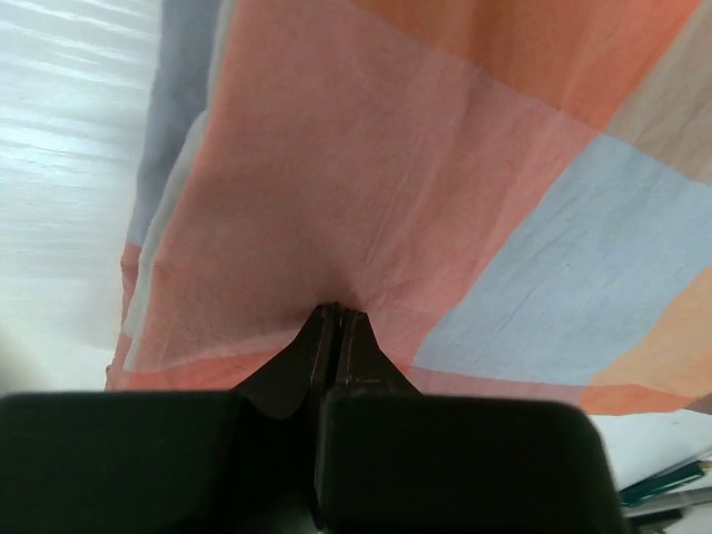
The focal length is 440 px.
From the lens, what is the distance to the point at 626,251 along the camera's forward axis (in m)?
0.159

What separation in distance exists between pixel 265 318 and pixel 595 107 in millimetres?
112

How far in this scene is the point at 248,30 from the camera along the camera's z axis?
0.085m

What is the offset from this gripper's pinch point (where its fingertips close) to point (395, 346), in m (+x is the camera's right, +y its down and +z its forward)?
(0.021, 0.013, 0.021)

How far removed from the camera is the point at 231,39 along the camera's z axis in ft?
0.280

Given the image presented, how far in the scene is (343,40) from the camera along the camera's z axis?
0.298ft

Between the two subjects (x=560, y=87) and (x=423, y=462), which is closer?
(x=423, y=462)

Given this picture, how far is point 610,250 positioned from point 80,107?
0.166 meters

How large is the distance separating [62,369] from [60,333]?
1.8cm

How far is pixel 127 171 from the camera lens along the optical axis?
0.099m

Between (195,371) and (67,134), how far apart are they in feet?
0.258

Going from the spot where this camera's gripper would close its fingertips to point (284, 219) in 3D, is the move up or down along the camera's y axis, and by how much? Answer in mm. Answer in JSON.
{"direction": "up", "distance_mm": 30}

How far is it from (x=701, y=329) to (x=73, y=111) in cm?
26.0

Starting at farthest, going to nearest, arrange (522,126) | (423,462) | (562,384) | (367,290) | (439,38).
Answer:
(562,384), (367,290), (522,126), (439,38), (423,462)

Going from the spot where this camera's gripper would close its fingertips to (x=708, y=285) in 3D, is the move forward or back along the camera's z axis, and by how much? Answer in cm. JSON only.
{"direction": "forward", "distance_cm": 3.5}

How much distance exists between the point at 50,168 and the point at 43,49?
2.6cm

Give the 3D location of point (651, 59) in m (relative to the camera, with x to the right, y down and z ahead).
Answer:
(0.075, -0.054, 0.110)

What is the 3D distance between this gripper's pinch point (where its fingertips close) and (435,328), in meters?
0.042

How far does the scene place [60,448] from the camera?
3.2cm

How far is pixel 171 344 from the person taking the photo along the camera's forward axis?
13.0cm

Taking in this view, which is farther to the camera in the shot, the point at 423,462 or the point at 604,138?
the point at 604,138

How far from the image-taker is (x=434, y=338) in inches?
6.84

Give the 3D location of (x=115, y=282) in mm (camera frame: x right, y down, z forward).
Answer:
(-66, 3, 120)

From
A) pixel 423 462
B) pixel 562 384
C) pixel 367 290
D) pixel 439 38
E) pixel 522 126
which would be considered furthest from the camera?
pixel 562 384

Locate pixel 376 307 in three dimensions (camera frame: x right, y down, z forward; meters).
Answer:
(0.007, 0.013, 0.151)

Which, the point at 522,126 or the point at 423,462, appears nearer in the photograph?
the point at 423,462

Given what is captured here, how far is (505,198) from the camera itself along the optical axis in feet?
0.433
